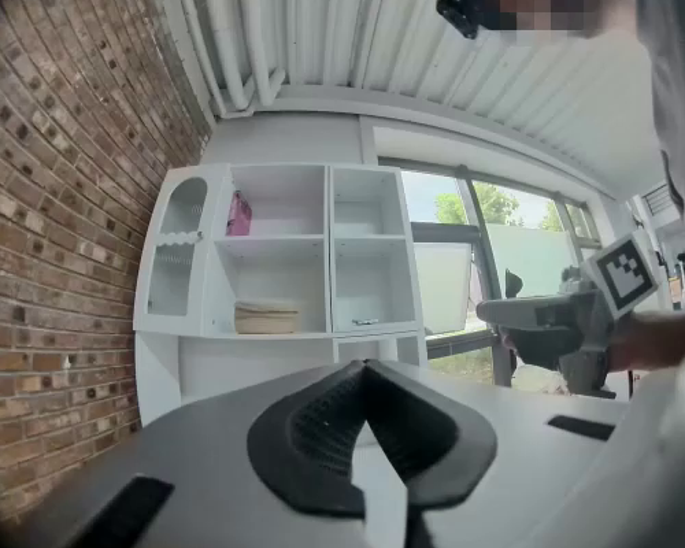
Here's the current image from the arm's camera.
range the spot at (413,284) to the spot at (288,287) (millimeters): 513
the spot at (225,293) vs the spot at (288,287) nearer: spot at (225,293)
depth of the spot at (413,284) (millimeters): 663
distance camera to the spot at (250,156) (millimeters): 1121
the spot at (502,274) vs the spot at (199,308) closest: spot at (199,308)
